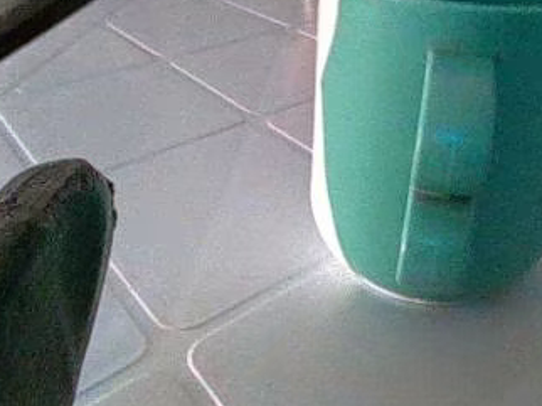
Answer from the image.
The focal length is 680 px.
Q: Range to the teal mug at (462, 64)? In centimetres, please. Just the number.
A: 15.8
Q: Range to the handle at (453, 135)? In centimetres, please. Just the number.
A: 15.1
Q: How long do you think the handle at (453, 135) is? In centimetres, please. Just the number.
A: 5.6
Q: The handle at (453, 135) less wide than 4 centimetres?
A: Yes
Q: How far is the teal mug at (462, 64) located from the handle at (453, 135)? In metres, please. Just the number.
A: 0.018
